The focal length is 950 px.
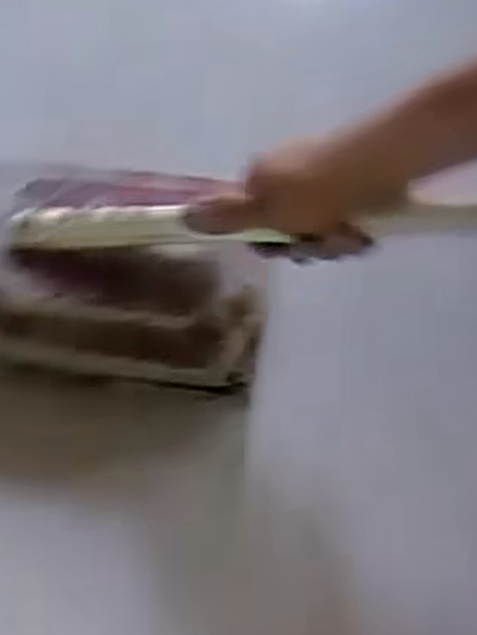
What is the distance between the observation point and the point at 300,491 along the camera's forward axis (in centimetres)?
63.0

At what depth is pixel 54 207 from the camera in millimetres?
639

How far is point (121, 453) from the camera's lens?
625mm

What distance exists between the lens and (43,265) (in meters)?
0.630

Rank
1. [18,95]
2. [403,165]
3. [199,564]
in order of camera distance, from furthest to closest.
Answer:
1. [18,95]
2. [199,564]
3. [403,165]

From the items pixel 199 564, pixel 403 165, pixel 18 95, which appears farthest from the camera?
pixel 18 95

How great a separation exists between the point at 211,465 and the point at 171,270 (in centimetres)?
13.0

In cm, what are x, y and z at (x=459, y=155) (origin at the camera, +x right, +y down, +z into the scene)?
(12.4, -9.1, 52.9)

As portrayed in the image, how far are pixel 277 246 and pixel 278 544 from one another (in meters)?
0.192

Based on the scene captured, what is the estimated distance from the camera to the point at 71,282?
0.621 metres

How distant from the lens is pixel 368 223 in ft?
1.857

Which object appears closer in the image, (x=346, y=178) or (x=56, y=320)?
(x=346, y=178)

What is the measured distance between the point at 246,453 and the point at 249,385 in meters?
0.044

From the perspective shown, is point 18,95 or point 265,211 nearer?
point 265,211

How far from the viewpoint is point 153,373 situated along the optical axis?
61.8cm

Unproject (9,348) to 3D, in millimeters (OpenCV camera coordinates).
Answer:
(-151, 20, 624)

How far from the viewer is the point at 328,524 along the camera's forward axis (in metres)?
0.630

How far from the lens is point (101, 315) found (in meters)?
0.616

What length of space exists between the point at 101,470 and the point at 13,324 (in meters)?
0.111

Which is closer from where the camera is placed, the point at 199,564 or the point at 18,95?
the point at 199,564

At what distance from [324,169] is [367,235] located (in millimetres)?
61

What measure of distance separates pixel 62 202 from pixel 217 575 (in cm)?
26.9

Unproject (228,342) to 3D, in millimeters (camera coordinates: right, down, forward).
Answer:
(-6, 16, 615)
